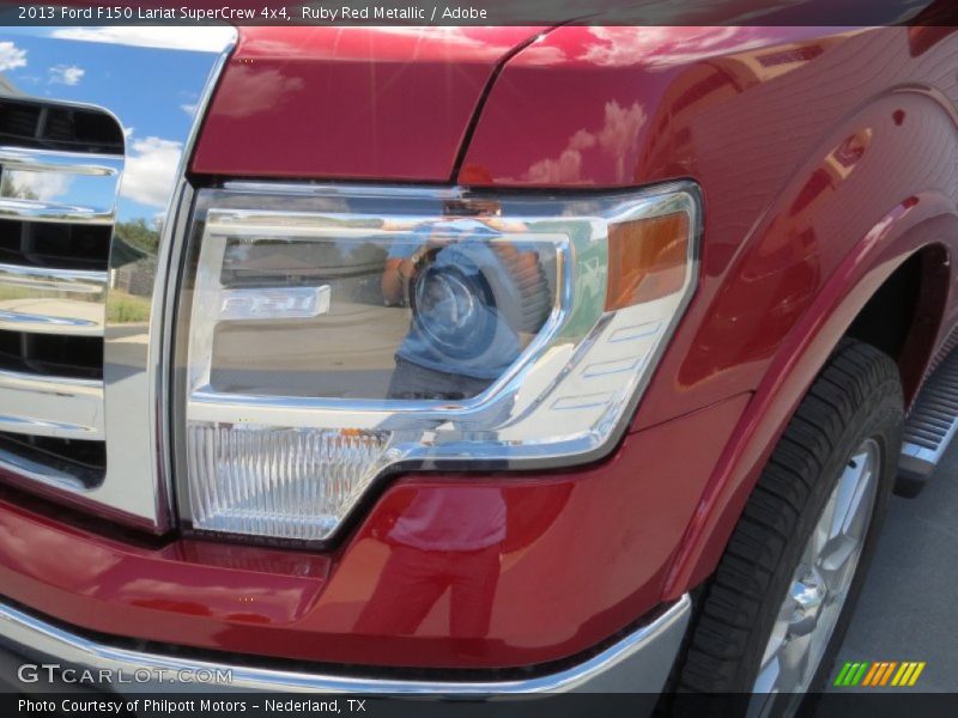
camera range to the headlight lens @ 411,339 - 1.53 m
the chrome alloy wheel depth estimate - 2.16 m
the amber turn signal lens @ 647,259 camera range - 1.50 m
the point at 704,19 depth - 1.63 m
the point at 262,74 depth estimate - 1.50 m
